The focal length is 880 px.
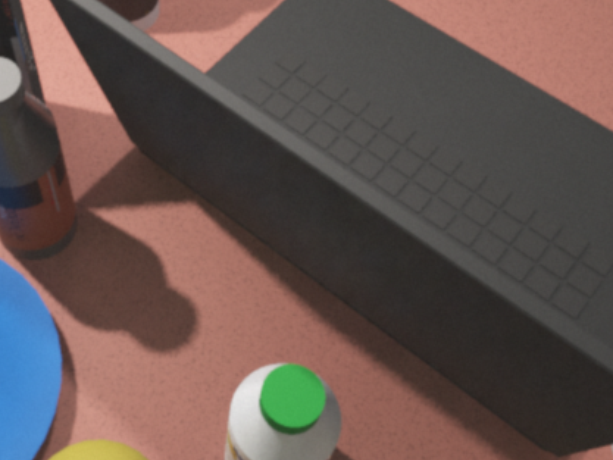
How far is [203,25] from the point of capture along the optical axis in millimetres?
663

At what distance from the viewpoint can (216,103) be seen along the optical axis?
1.247 feet

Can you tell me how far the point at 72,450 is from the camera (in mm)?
444

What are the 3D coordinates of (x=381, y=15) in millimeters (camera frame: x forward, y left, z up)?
(669, -56, 163)

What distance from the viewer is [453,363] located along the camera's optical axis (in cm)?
50.3

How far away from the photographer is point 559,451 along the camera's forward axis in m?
0.51

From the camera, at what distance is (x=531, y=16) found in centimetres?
70.0

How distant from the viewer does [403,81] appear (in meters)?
0.64

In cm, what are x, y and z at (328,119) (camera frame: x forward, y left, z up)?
(61.7, -1.5, 7.7)

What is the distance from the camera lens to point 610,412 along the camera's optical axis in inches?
15.01

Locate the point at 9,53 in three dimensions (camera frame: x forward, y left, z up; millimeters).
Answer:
(508, 179, 106)

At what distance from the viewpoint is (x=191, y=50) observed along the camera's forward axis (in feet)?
2.13
